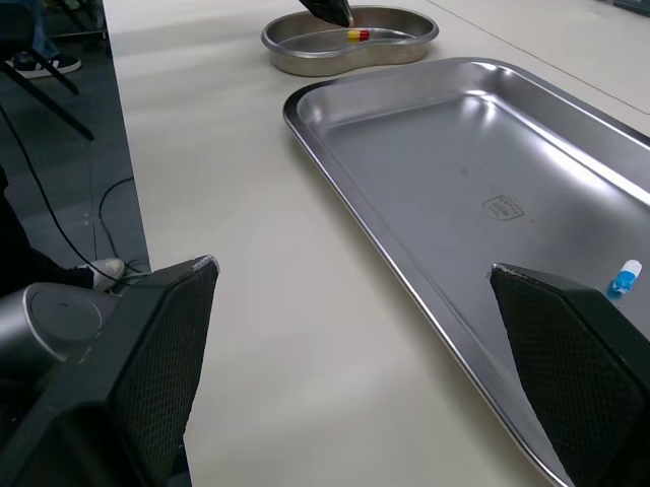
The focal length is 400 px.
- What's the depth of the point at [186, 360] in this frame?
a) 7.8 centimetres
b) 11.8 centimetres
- a
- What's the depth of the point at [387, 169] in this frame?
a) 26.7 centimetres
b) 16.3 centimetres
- a
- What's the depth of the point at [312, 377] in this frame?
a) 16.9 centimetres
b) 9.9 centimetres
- a
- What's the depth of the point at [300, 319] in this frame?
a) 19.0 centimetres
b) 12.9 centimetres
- a
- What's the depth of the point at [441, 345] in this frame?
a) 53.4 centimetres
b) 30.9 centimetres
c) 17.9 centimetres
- c
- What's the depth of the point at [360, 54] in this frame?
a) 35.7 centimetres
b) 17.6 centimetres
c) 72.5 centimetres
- a
